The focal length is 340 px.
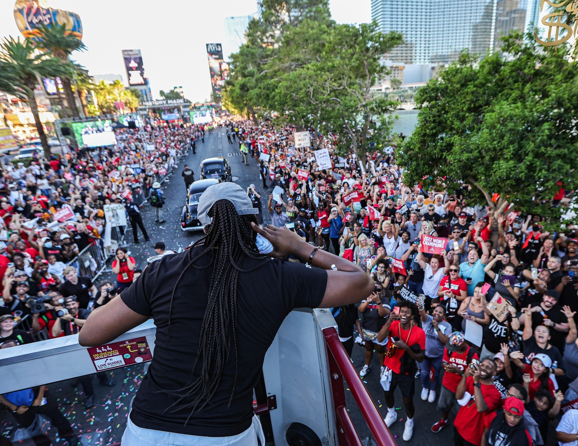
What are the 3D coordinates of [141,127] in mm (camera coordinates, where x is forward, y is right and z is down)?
(53831, -23432, -15178)

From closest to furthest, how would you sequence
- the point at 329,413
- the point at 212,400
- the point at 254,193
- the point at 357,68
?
the point at 212,400 → the point at 329,413 → the point at 254,193 → the point at 357,68

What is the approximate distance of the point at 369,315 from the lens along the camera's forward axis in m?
5.13

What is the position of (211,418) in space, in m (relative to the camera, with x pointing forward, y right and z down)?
(1.43, -0.32, 0.81)

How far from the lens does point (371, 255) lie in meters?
7.31

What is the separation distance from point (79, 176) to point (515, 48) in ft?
65.1

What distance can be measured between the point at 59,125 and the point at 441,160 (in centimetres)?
3079

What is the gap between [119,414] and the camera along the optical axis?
236 cm

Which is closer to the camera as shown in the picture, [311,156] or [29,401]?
[29,401]

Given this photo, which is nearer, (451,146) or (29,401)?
(29,401)

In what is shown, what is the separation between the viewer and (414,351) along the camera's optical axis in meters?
4.44

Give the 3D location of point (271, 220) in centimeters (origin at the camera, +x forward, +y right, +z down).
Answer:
(1234, -64, -11)

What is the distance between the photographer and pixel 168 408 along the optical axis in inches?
56.3

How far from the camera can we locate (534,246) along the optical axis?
24.0 ft

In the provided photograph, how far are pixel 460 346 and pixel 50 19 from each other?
67.8m

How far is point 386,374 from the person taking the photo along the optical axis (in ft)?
15.4

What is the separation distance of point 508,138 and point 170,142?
35.6m

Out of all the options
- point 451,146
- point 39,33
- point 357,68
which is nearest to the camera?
point 451,146

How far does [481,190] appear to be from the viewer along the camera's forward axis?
8.25 meters

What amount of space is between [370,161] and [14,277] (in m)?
16.9

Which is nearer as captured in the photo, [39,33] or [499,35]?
[499,35]

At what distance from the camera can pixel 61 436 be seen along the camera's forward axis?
98.0 inches

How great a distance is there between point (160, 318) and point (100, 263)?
10679 mm
